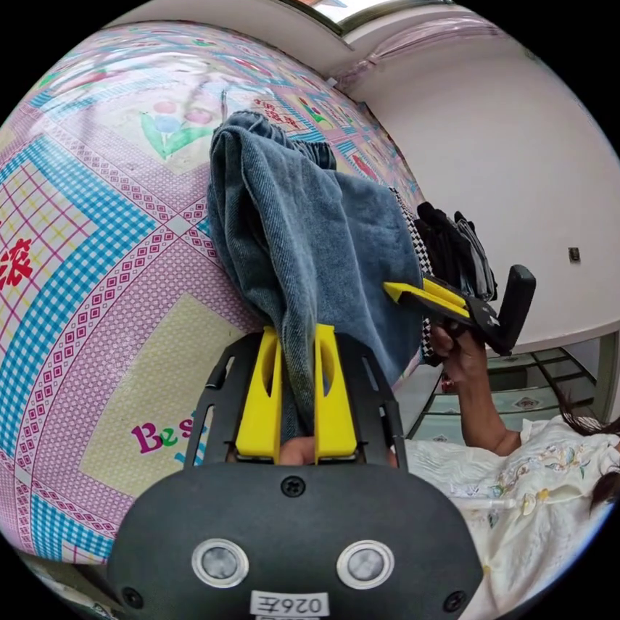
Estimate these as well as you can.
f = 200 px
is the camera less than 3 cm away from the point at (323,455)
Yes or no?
no
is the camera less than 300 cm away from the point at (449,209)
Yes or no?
yes
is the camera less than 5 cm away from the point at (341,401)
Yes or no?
no
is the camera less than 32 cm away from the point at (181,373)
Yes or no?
yes
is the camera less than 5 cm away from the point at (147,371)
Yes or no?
no
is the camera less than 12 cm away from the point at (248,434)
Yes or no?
yes
